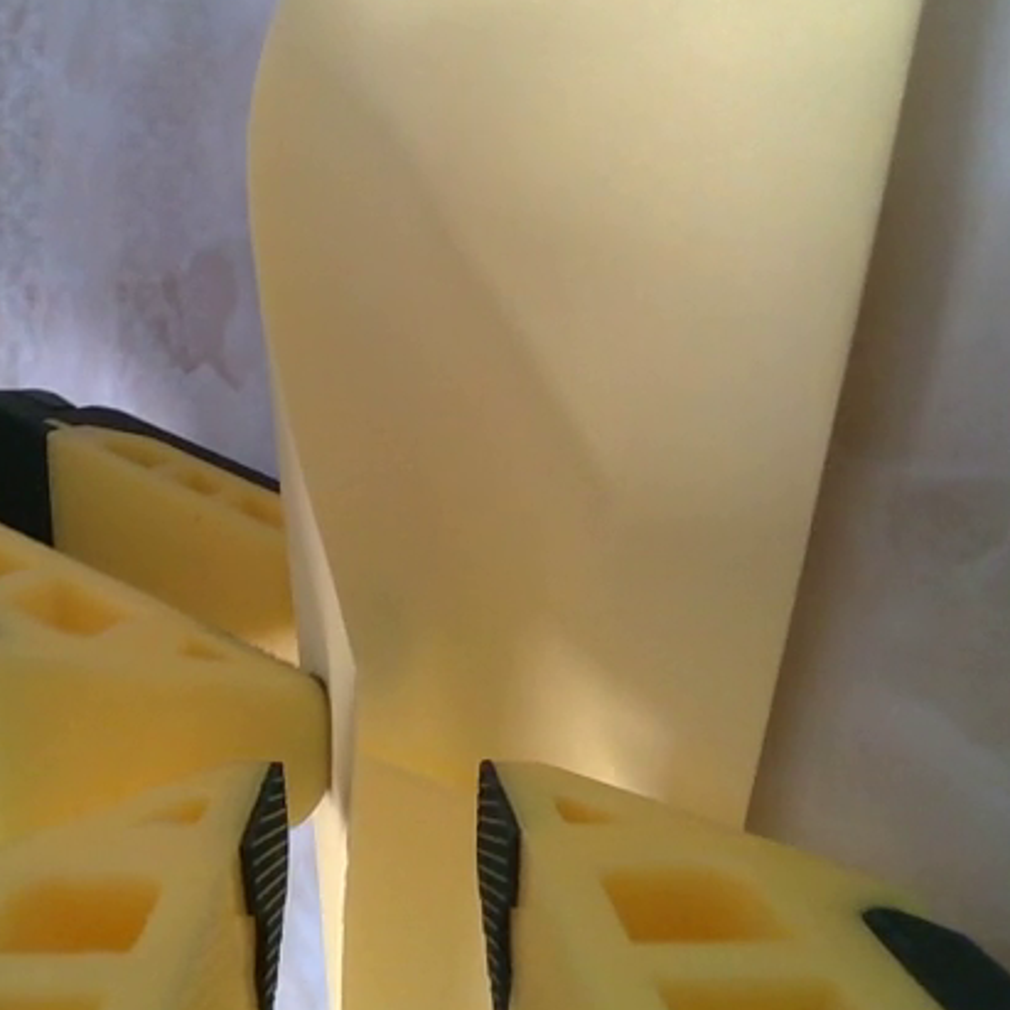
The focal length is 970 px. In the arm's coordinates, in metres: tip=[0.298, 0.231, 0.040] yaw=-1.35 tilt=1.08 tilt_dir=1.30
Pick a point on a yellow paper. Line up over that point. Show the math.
Yellow paper: at (566, 200)
Spot straight below the gripper: (575, 761)
Error right in the image ≈ 0.000 m
Error up in the image ≈ 0.060 m
Image right, in the arm's axes = (cos(yaw), sin(yaw)) = (cos(-1.35), sin(-1.35)) = (0.219, -0.976)
Image up, in the arm's axes = (-sin(yaw), cos(yaw)) = (0.976, 0.219)
Move = error right × image right + error up × image up = 0.000 × (0.219, -0.976) + 0.060 × (0.976, 0.219) = (0.059, 0.013) m
Target = tip + move = (0.298, 0.231) + (0.059, 0.013) = (0.357, 0.244) m
Length of the move = √(0.059² + 0.013²) = 0.060 m
Lined up before moving (within 0.02 m)? 0.060 ≥ 0.02, so no
